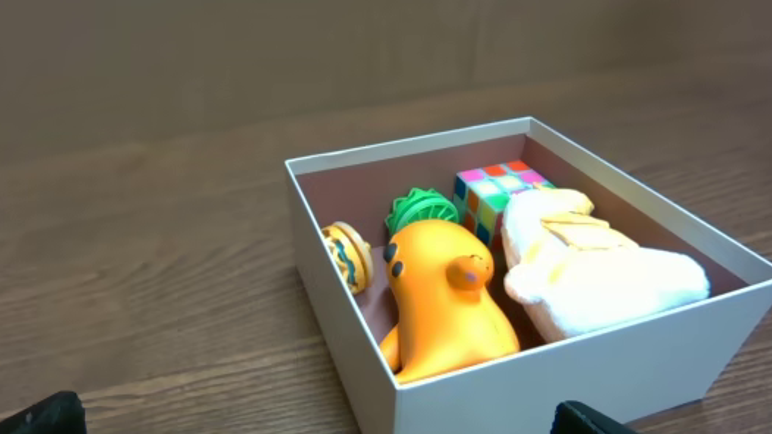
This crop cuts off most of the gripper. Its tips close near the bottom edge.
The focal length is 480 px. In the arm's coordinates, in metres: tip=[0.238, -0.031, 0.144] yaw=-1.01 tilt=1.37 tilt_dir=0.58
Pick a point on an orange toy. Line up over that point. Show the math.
Orange toy: at (445, 299)
Going straight down, the gripper lands: below the picture
Offset right in the picture ≈ 0.062 m
Offset up in the picture ≈ 0.127 m
Picture right, in the arm's axes = (cos(yaw), sin(yaw)) = (cos(-1.01), sin(-1.01)) = (0.532, -0.847)
Picture up, in the arm's axes = (-sin(yaw), cos(yaw)) = (0.847, 0.532)
Move = offset right × picture right + offset up × picture up = 0.062 × (0.532, -0.847) + 0.127 × (0.847, 0.532) = (0.141, 0.015) m
New position = tip + move = (0.238, -0.031) + (0.141, 0.015) = (0.379, -0.016) m
Distance to move = √(0.141² + 0.015²) = 0.142 m
Lined up already (within 0.02 m)? 0.142 ≥ 0.02, so no
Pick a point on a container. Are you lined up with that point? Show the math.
Container: at (539, 393)
Going straight down, the gripper lands: below the picture
Offset right in the picture ≈ 0.091 m
Offset up in the picture ≈ 0.069 m
Picture right, in the arm's axes = (cos(yaw), sin(yaw)) = (cos(-1.01), sin(-1.01)) = (0.532, -0.847)
Picture up, in the arm's axes = (-sin(yaw), cos(yaw)) = (0.847, 0.532)
Move = offset right × picture right + offset up × picture up = 0.091 × (0.532, -0.847) + 0.069 × (0.847, 0.532) = (0.107, -0.040) m
New position = tip + move = (0.238, -0.031) + (0.107, -0.040) = (0.345, -0.071) m
Distance to move = √(0.107² + (-0.040)²) = 0.114 m
Lined up (within 0.02 m)? 0.114 ≥ 0.02, so no
